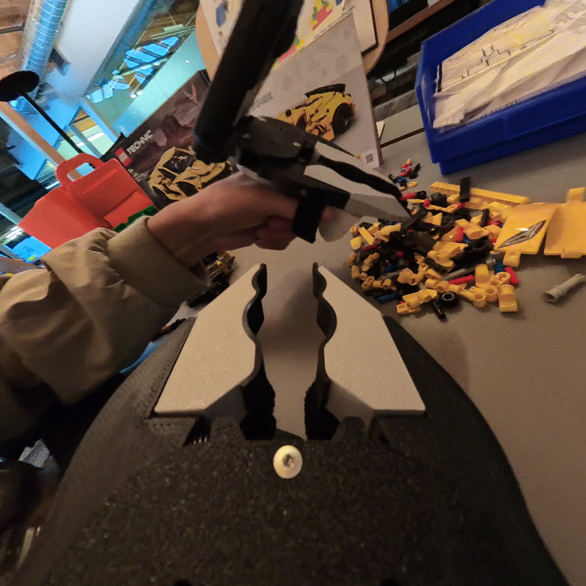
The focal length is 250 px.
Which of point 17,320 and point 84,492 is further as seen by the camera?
point 17,320

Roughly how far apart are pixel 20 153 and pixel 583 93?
7824mm

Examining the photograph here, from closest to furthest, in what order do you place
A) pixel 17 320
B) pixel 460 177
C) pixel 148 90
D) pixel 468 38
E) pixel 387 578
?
pixel 387 578
pixel 17 320
pixel 460 177
pixel 468 38
pixel 148 90

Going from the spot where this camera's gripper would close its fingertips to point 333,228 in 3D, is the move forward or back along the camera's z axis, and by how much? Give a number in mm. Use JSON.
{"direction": "forward", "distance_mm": 75}

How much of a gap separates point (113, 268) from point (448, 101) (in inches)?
17.48

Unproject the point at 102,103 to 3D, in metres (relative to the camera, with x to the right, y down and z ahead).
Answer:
(-3.683, -3.653, 4.750)

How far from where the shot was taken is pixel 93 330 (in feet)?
0.80

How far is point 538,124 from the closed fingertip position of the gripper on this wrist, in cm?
27.9

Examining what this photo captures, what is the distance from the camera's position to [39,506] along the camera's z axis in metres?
0.23

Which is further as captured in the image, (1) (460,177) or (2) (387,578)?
(1) (460,177)

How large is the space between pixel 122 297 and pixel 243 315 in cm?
20.2

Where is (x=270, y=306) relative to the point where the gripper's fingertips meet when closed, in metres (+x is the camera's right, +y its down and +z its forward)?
(-0.026, 0.031, 0.137)

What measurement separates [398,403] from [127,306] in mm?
258

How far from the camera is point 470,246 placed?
190 mm

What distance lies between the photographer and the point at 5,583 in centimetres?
18.2

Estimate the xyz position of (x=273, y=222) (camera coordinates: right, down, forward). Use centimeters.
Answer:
(-1.8, -6.6, 23.1)

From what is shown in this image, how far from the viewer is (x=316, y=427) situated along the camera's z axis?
169 millimetres

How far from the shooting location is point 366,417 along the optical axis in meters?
0.06

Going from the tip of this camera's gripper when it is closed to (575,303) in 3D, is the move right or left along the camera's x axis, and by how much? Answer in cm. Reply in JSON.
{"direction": "right", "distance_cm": 16.8}

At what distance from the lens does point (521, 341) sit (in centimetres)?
14.6

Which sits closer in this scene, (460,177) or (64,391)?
(64,391)

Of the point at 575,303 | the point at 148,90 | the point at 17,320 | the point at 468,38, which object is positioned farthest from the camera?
the point at 148,90

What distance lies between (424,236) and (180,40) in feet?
18.38

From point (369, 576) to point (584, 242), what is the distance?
23.0 cm

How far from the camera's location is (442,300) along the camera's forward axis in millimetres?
179

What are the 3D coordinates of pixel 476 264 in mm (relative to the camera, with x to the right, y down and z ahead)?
(138, -22, 185)

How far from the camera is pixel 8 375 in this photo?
9.35 inches
